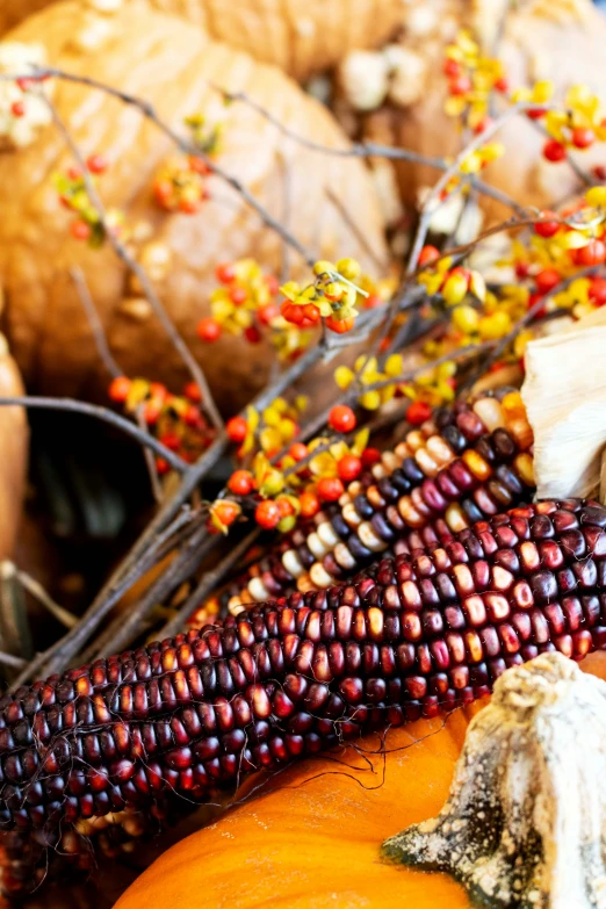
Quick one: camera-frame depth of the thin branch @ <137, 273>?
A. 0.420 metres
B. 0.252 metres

A.

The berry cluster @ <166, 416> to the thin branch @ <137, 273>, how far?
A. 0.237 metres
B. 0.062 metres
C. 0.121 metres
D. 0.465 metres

B.

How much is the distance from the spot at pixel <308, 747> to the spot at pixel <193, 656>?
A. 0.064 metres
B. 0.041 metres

B.

